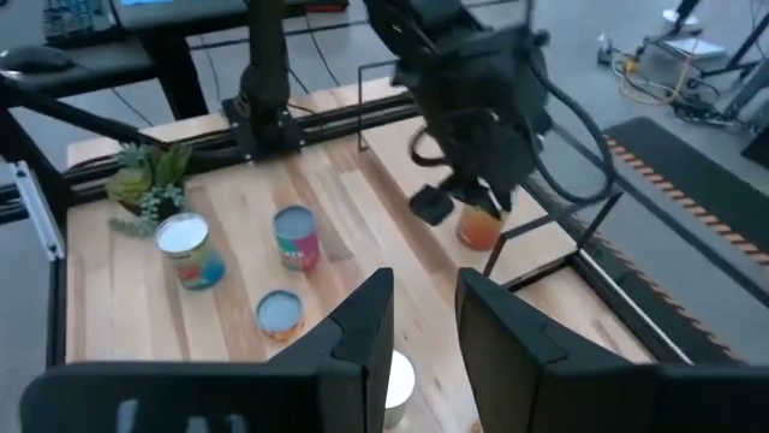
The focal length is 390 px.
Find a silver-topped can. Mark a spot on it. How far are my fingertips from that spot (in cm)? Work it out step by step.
Where the fingertips would meet: pixel (430, 283), depth ~ 10.9 cm
Silver-topped can: pixel (196, 260), depth ~ 52.8 cm
Ahead = object depth - fingertip depth = 52.8 - 10.9 = 41.9 cm
Right of the fingertips ~ -27.8 cm
Down from the fingertips ~ 4.1 cm
Straight-line distance = sqrt(ahead**2 + right**2 + down**2) = sqrt(41.9**2 + (-27.8)**2 + 4.1**2) = 50.5 cm
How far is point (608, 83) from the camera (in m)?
2.807
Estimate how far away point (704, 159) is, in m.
2.291
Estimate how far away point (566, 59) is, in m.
3.003
